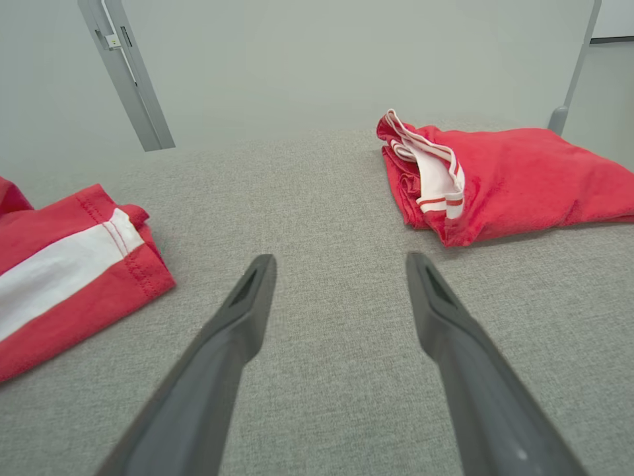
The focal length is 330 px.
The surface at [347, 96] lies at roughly 73.3 cm from the camera.
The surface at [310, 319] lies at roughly 20.3 cm from the camera.
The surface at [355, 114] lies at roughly 75.9 cm from the camera.
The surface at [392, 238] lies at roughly 24.9 cm from the camera.
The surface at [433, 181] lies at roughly 26.0 cm from the camera.
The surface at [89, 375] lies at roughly 18.8 cm from the camera.
